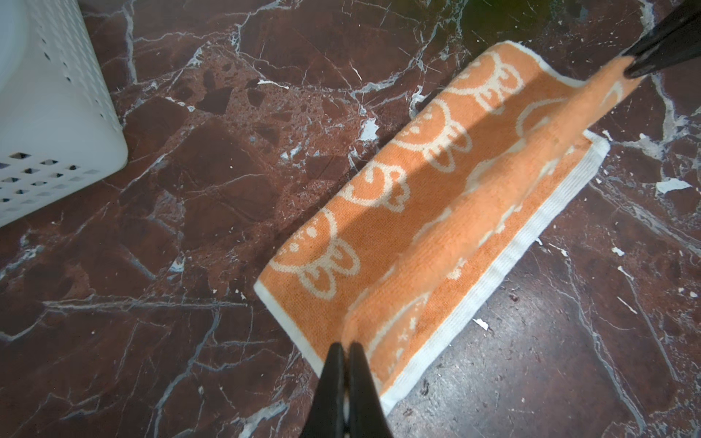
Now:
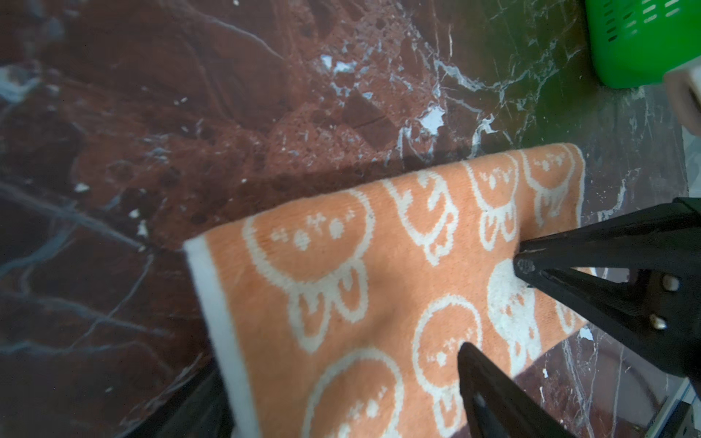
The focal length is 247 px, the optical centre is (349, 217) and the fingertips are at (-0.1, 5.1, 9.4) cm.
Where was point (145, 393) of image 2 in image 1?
[277, 372]
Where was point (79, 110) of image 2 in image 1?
[200, 260]
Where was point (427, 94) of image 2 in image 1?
[356, 118]
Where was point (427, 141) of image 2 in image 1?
[371, 147]
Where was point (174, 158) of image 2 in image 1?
[240, 256]
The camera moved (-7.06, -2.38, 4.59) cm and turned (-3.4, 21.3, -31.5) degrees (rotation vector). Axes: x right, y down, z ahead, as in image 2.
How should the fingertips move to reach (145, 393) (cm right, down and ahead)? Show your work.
Same point in image 1: (277, 372)
Lens distortion: small
Corrected for the turn = (277, 372) rotated by (3.4, -21.3, 31.5) degrees = (75, 290)
Disparity in y = 290 - 393 = -103 px
Pixels from centre = 290 - 217 = 73 px
Depth = (focal length * move down - pixels from centre * move ahead) / disparity = (247 * (-2.38) - 73 * 4.59) / (-103) = (-587.86 - 335.07) / (-103) = -922.93 / (-103) = 9.0 cm
Right of the camera ≈ -7.4 cm
Down from the camera ≈ 6.0 cm
Offset = (right, down, depth) - fingertips = (-7.4, 6.0, 9.0) - (-0.1, 5.1, 9.4) = (-7.3, 0.9, -0.4) cm
Would the fingertips close on that exact spot? no
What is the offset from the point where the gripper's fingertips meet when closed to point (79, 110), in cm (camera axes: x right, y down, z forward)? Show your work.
Same point in image 1: (200, 260)
Lens distortion: small, but non-square pixels can throw off triangulation
Estimated depth ≈ 8.0 cm
Right of the camera ≈ -8.8 cm
Down from the camera ≈ -3.3 cm
Offset = (right, down, depth) - fingertips = (-8.8, -3.3, 8.0) - (-0.1, 5.1, 9.4) = (-8.7, -8.4, -1.4) cm
Would the fingertips close on that exact spot? no
